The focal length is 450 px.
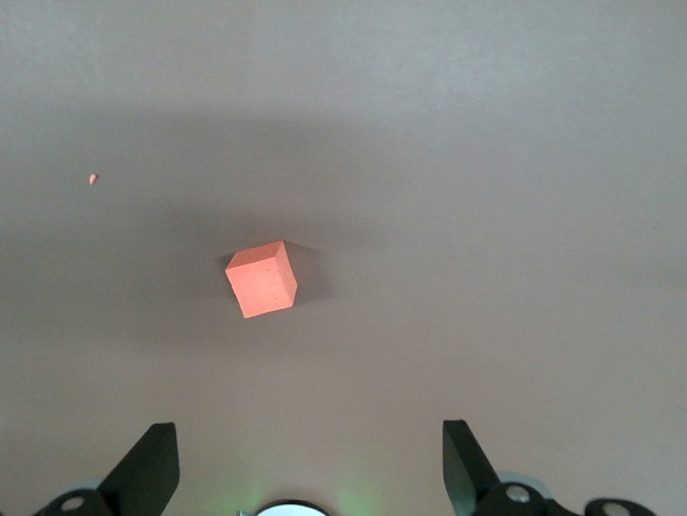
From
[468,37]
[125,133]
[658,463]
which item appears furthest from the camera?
[658,463]

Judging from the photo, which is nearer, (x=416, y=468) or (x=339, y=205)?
(x=339, y=205)

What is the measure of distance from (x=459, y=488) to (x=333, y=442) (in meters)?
0.55

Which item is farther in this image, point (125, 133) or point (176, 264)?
point (176, 264)

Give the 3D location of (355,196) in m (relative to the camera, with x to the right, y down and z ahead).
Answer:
(0.014, -0.070, 0.513)

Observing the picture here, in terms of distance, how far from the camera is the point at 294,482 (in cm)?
67.1

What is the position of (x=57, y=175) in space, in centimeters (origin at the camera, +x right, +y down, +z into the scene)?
(-33.2, -9.6, 51.7)

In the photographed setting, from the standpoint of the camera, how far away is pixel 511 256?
531mm

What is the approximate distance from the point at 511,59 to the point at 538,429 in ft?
1.56

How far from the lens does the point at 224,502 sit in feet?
2.27

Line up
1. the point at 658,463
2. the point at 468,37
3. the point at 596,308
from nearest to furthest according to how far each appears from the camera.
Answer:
the point at 468,37 < the point at 596,308 < the point at 658,463

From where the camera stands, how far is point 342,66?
46.5cm

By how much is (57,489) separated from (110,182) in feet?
1.70

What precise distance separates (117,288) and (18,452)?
13.59 inches

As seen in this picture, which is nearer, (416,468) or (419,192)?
(419,192)

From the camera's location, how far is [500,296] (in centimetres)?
54.9

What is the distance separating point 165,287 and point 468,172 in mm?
389

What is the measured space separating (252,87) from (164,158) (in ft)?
0.42

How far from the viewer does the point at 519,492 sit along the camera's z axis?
102 millimetres

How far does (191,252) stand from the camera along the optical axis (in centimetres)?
54.6

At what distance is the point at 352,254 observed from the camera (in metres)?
0.54

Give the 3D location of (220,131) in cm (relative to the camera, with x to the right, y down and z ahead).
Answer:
(-13.5, -13.9, 49.3)

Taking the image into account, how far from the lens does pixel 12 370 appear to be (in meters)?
0.62
